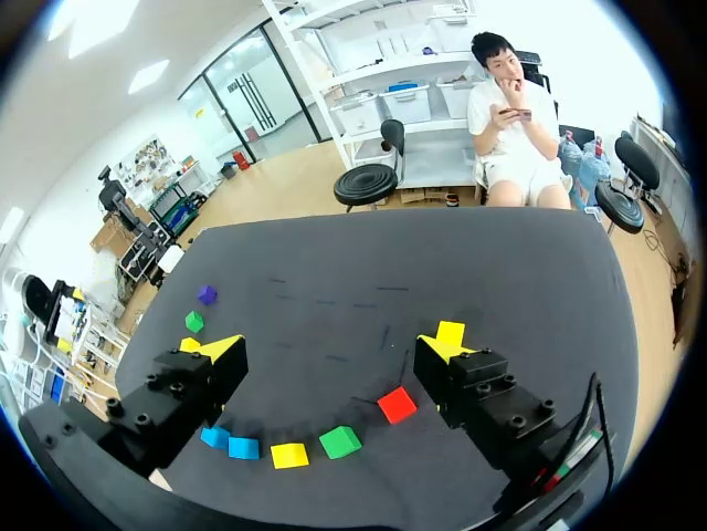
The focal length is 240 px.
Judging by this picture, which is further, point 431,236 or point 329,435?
point 431,236

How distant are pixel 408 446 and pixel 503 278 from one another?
0.800 feet

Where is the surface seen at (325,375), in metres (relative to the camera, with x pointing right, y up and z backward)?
(-0.016, -0.153, -0.274)

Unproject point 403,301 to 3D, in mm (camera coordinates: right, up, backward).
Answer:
(90, -61, -307)

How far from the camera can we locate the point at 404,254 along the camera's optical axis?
35.9cm

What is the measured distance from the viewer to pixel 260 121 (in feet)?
11.027

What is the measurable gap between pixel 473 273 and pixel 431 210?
160mm

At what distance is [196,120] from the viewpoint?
3.626 m

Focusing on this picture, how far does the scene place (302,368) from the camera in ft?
0.958

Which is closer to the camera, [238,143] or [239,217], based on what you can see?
[239,217]

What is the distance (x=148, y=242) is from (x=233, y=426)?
2.875 metres

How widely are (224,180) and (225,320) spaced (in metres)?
4.887

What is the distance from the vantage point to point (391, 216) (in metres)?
0.434

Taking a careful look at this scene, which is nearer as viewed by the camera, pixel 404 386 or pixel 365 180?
pixel 404 386

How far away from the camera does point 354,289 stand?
0.354 metres

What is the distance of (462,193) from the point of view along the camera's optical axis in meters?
1.424

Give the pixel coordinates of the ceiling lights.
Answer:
(155, 75)

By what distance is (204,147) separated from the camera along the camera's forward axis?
4.205m
